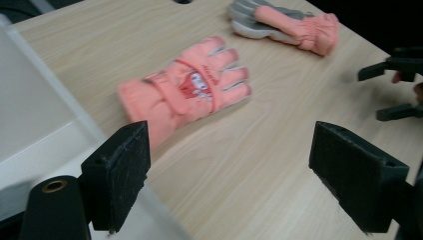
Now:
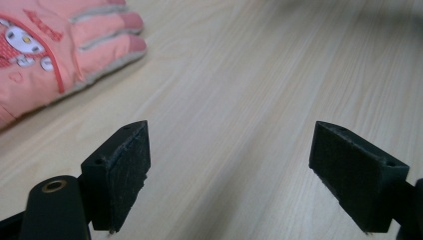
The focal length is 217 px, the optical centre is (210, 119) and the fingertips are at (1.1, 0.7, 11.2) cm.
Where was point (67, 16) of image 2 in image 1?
[218, 70]
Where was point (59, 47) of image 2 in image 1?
[215, 88]
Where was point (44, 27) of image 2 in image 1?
[210, 76]
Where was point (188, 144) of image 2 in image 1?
[272, 158]
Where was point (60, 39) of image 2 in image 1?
[216, 84]
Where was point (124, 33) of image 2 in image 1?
[243, 82]
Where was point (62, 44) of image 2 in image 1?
[217, 87]
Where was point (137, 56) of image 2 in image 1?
[247, 97]
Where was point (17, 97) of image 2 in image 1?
[197, 113]
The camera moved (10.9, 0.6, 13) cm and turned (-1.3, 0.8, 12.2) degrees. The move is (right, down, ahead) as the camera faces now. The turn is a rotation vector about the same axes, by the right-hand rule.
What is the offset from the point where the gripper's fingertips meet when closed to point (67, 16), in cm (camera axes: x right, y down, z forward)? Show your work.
Same point in image 1: (218, 70)
Lens distortion: small
With the camera's turn undone = (218, 70) rotated by (1.3, -0.8, -12.2) degrees = (204, 65)
Parallax in x = 204 - 67 = 137 px
Pixels from centre = 204 - 210 = -6 px
Depth = (focal length · move right - pixels from centre · move ahead) / parallax = (217 · 10.9 - (-6) · 13) / 137 = (2365.3 - (-78)) / 137 = 2443.3 / 137 = 17.8 cm
Right of the camera ≈ -11.9 cm
Down from the camera ≈ -8.6 cm
From the fingertips = (right, down, depth) - fingertips = (-11.9, -8.6, 17.8) - (1.1, 0.7, 11.2) = (-13.0, -9.3, 6.6) cm
Between the fingers? no
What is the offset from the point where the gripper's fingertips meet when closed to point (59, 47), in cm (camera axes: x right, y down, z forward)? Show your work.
Same point in image 1: (215, 88)
Lens distortion: small
With the camera's turn undone = (215, 88) rotated by (1.3, -0.8, -12.2) degrees = (205, 83)
Parallax in x = 205 - 59 = 146 px
Pixels from centre = 205 - 210 = -5 px
Depth = (focal length · move right - pixels from centre · move ahead) / parallax = (217 · 10.9 - (-5) · 13) / 146 = (2365.3 - (-65)) / 146 = 2430.3 / 146 = 16.6 cm
Right of the camera ≈ -11.7 cm
Down from the camera ≈ -5.6 cm
From the fingertips = (right, down, depth) - fingertips = (-11.7, -5.6, 16.6) - (1.1, 0.7, 11.2) = (-12.8, -6.3, 5.4) cm
Between the fingers? no
